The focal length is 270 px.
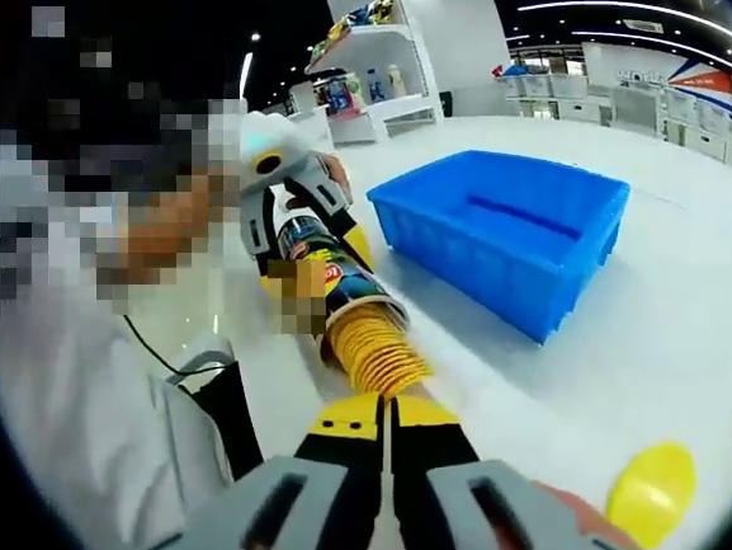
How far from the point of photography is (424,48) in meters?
0.873

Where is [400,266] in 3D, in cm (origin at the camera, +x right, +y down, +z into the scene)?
(3.7, -0.9, 28.5)

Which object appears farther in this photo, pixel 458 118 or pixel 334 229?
pixel 458 118

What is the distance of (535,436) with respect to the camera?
0.110m

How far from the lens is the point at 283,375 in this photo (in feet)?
0.702

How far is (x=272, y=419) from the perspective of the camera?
0.179 metres

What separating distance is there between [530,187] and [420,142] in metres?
0.619

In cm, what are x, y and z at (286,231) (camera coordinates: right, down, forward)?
(-9.3, -4.9, 29.8)

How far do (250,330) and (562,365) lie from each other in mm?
295

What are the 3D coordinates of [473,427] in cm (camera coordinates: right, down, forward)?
(6.2, 9.2, 13.2)

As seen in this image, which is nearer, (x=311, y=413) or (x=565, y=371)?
(x=565, y=371)

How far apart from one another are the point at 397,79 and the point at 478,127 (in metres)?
0.499

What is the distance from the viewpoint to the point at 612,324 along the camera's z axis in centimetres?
13.6

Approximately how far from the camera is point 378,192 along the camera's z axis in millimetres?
280

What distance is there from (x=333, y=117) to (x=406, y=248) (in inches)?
44.33

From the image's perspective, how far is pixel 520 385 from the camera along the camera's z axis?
140 millimetres

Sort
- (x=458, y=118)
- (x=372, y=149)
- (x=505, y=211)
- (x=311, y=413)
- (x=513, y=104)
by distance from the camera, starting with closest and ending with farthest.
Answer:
(x=311, y=413) < (x=505, y=211) < (x=372, y=149) < (x=458, y=118) < (x=513, y=104)

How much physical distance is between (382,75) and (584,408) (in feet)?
4.830

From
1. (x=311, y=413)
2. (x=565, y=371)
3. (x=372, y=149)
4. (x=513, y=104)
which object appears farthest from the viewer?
(x=513, y=104)

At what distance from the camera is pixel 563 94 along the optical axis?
1422 millimetres

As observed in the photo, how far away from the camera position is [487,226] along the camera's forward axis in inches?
11.23

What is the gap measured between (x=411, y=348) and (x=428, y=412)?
0.189 feet

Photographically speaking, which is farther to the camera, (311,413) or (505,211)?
(505,211)
